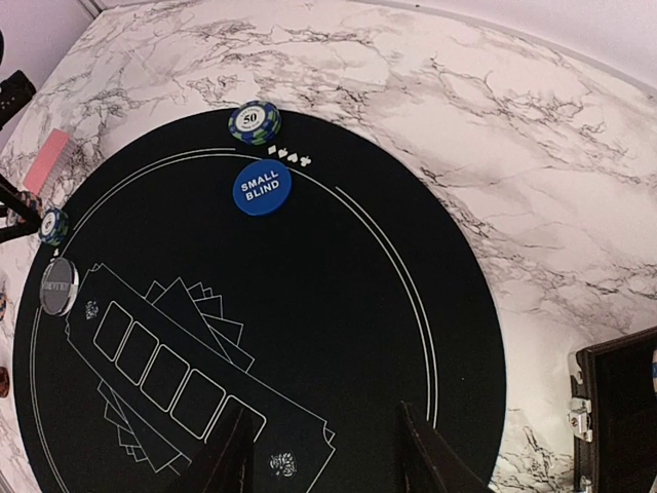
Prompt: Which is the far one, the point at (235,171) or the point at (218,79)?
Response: point at (218,79)

